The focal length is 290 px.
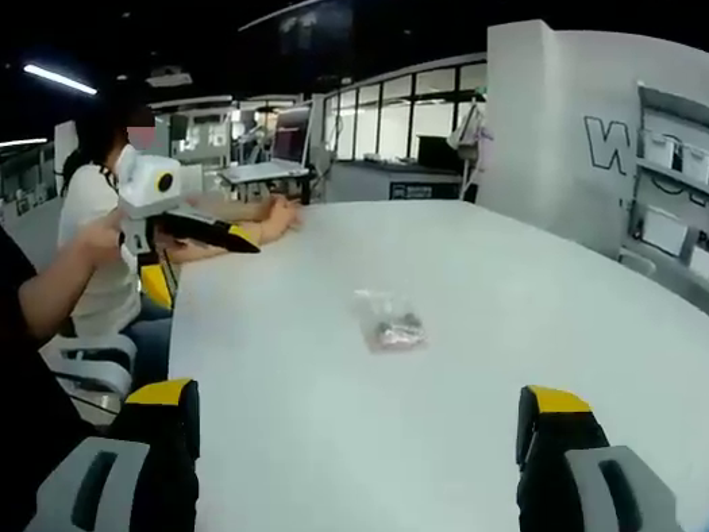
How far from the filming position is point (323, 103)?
201.45 inches

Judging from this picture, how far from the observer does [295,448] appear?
20.2 cm

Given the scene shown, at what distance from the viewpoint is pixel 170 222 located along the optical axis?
12.06 inches

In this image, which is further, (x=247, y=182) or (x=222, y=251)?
(x=247, y=182)

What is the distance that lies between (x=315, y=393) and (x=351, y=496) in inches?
4.55

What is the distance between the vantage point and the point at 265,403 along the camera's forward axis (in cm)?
24.4

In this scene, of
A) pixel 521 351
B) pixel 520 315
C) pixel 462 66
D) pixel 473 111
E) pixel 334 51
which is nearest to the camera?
pixel 521 351

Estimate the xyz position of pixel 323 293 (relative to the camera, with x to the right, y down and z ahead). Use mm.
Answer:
(-48, 44, 446)

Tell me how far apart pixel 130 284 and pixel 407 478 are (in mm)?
765

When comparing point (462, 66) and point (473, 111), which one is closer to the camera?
point (473, 111)

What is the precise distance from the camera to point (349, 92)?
4.93 metres

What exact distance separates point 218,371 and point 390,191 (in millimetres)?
2404

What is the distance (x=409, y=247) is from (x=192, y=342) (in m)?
0.51

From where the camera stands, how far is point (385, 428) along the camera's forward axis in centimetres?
22.8

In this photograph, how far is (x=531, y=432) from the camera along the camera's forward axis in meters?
0.07

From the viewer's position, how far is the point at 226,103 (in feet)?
15.24

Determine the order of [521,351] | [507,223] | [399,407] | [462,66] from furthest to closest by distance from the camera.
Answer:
1. [462,66]
2. [507,223]
3. [521,351]
4. [399,407]

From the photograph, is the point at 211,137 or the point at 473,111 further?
the point at 211,137

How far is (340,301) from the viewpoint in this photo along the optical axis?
42.7 cm

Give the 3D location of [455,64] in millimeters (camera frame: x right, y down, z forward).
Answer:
(1370, -2687, 2952)

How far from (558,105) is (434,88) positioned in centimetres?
224.5

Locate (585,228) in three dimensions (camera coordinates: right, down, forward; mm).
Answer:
(1936, -291, 1807)

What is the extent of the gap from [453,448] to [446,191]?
9.244 ft
